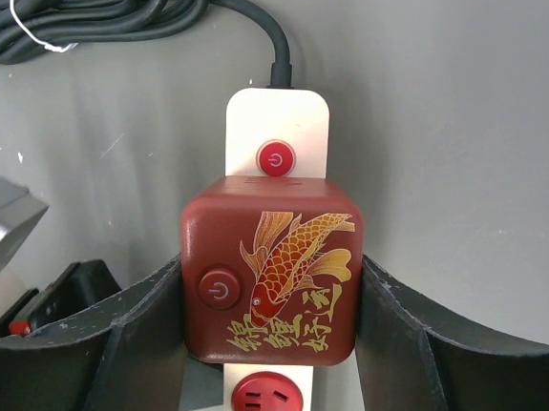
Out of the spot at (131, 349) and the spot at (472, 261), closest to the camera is the spot at (131, 349).
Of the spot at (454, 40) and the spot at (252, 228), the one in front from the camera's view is the spot at (252, 228).
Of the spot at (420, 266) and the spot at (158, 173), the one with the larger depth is the spot at (158, 173).
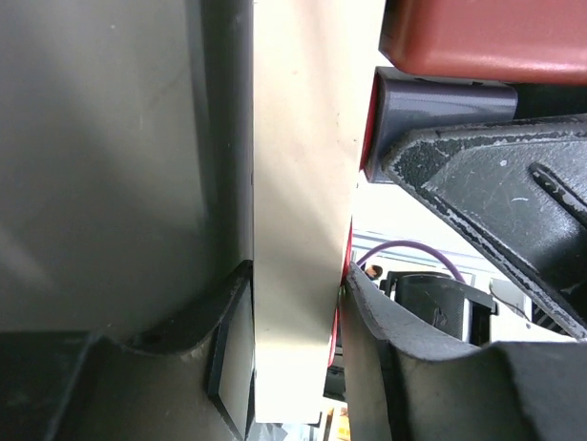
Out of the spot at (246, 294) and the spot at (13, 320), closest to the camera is the spot at (13, 320).
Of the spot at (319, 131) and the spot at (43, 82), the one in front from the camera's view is the spot at (43, 82).
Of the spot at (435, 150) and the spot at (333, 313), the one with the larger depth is the spot at (333, 313).
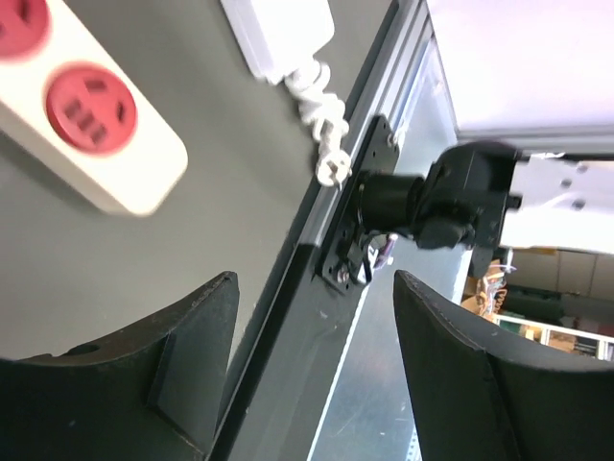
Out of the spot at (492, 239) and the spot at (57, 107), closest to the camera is the spot at (57, 107).
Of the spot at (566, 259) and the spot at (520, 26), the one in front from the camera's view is the spot at (520, 26).
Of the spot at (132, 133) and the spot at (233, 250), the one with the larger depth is the spot at (233, 250).
